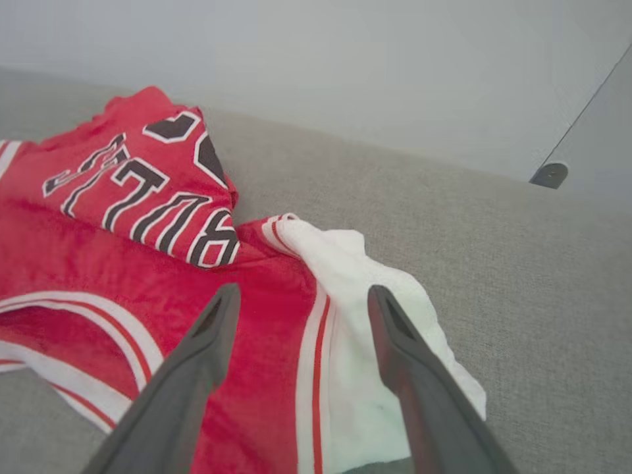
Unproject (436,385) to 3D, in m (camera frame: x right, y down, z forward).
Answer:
(0.026, 0.032, 0.071)

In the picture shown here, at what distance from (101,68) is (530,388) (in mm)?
691

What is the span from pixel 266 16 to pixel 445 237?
1.167 ft

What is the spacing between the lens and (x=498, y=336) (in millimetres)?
213

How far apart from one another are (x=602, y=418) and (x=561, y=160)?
417mm

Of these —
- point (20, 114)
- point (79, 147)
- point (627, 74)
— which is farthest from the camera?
point (627, 74)

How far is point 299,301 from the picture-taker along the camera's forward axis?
197 millimetres

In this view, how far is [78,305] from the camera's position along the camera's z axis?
185mm

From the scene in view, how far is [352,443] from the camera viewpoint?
15.3cm

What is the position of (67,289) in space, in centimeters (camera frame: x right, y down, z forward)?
(-15.5, 3.3, 19.2)

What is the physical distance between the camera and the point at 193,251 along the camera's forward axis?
0.559ft

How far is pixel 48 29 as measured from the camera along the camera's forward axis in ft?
1.584

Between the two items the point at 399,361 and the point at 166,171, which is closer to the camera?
the point at 399,361

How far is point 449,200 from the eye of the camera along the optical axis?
0.286 meters

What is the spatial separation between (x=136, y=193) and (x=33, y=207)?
103 mm

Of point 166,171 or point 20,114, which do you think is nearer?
point 166,171

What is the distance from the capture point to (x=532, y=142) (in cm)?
44.8

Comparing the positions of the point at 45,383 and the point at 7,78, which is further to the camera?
the point at 7,78

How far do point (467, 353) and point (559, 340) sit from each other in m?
0.068

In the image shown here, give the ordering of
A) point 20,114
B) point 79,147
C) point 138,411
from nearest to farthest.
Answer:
point 138,411, point 79,147, point 20,114

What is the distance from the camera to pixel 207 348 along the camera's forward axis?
3.00 inches

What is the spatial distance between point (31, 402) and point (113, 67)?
53.4cm

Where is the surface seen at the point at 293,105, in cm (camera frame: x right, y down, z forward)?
(-3.4, -19.7, 48.4)
